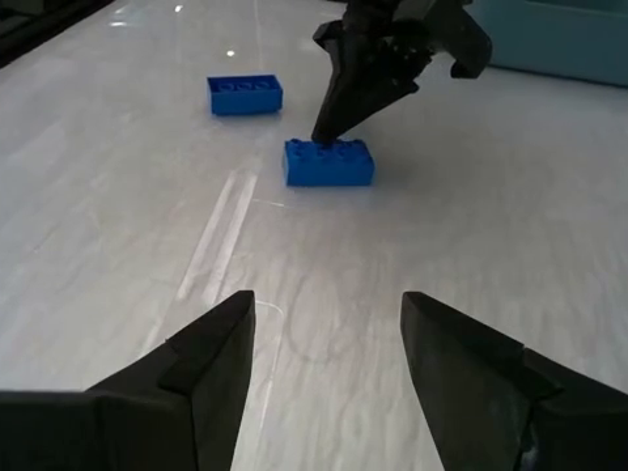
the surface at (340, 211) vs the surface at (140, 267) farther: the surface at (340, 211)
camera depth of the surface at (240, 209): 29.2 centimeters
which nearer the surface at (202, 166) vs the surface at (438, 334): the surface at (438, 334)
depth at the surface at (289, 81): 44.2 centimeters
